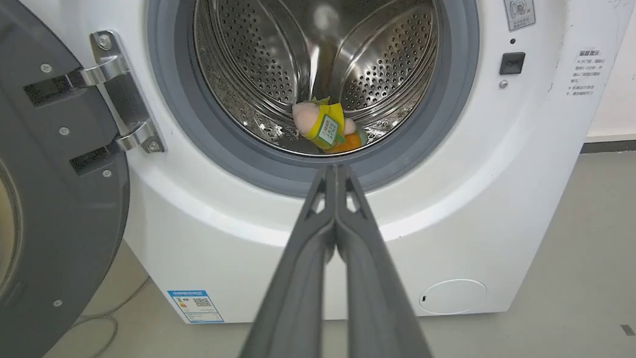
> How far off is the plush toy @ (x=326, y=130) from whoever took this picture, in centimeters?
53.9 cm.
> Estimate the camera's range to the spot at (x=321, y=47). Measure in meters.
Depth: 0.643 m.
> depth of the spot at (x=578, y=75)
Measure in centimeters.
Roughly 26.6 cm.
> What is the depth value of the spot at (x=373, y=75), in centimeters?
The camera is 63.8 cm from the spot at (x=373, y=75).
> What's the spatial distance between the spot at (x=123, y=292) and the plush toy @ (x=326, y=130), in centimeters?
roughly 61.1 cm
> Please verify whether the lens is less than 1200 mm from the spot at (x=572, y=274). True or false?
true
